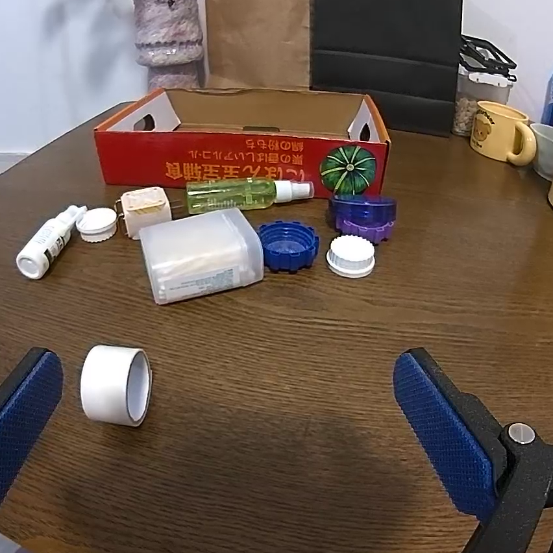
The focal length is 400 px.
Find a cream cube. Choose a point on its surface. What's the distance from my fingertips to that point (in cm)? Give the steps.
Where the fingertips would meet: pixel (232, 342), depth ≈ 12.9 cm
Cream cube: pixel (146, 211), depth ≈ 35.4 cm
Forward = object depth - fingertip depth = 35.4 - 12.9 = 22.5 cm
Right of the fingertips ≈ -7.6 cm
Down from the fingertips ≈ -5.5 cm
Straight-line distance = √(forward² + right² + down²) = √(22.5² + (-7.6)² + (-5.5)²) = 24.4 cm
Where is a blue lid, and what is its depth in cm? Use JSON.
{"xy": [289, 247], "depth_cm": 32.0}
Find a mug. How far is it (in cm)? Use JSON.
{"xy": [498, 132], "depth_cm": 50.3}
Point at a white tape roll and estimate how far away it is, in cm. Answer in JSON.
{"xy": [113, 383], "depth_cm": 18.4}
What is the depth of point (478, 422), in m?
0.068
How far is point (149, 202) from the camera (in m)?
0.361
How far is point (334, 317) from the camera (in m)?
0.273
